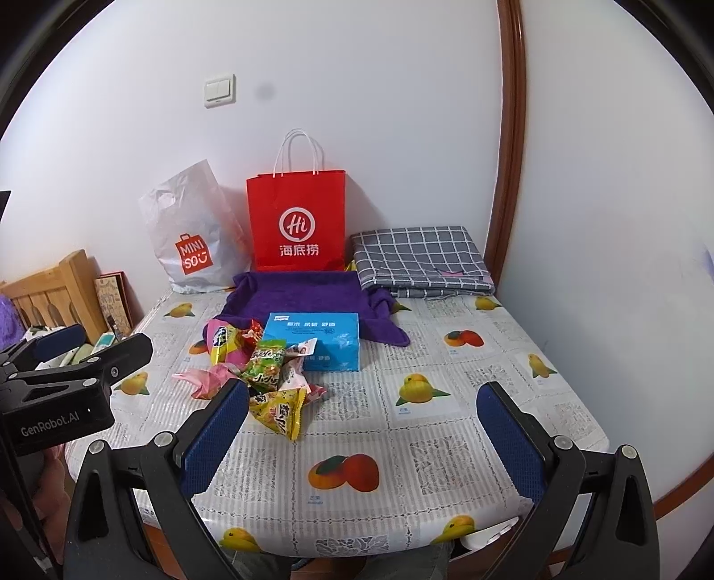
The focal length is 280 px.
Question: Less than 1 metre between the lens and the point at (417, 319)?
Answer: yes

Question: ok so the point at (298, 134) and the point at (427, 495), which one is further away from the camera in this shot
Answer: point at (298, 134)

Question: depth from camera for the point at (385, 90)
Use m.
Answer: 0.542

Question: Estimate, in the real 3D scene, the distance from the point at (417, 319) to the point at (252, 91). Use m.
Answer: 0.691

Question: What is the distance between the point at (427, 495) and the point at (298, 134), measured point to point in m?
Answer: 0.762

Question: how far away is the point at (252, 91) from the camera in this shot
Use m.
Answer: 0.497

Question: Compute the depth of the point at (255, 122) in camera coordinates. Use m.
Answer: 0.546

